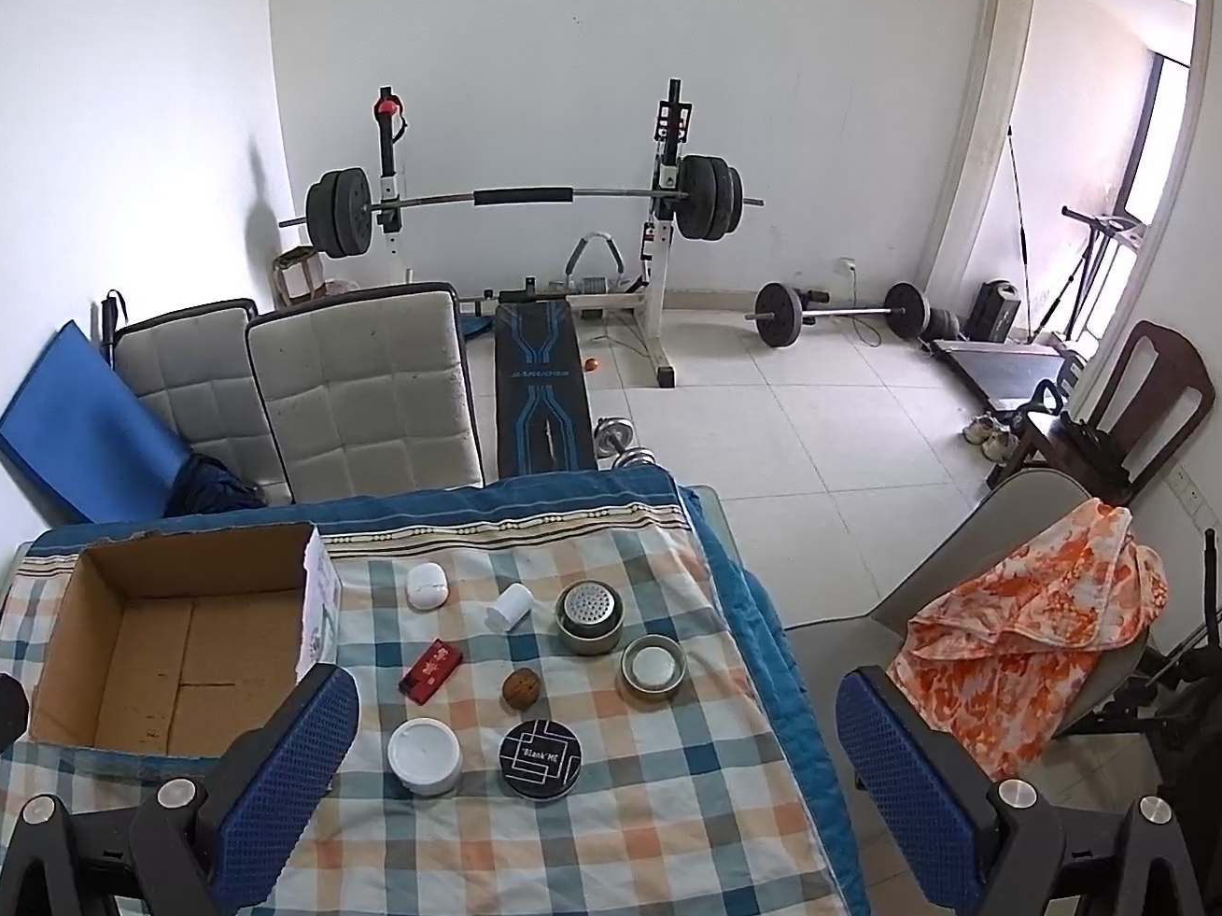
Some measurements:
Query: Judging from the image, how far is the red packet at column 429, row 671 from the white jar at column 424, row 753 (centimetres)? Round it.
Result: 9 centimetres
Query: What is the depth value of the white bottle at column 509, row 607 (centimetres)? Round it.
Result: 58 centimetres
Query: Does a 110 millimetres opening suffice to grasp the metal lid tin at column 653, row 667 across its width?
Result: yes
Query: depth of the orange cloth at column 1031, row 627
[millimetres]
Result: 634 millimetres
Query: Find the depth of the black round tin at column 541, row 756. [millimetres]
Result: 488 millimetres
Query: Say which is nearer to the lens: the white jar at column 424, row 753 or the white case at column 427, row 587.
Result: the white jar
